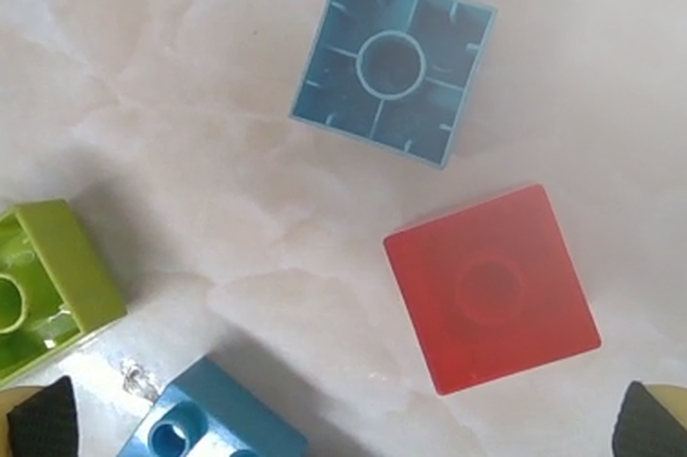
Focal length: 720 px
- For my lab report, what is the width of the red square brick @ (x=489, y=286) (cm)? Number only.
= 3.2
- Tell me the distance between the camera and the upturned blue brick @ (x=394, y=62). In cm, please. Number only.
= 14.1
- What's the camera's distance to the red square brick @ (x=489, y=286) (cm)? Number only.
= 13.6
